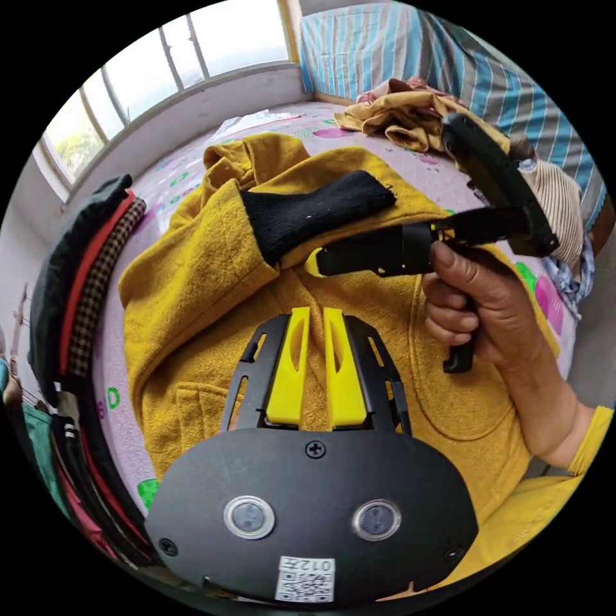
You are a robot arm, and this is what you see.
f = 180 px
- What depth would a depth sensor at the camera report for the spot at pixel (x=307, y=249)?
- It's about 0.198 meters away.
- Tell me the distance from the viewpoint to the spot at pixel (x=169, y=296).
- Maybe 0.187 meters.
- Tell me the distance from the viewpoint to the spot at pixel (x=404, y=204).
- Looks like 0.217 meters.
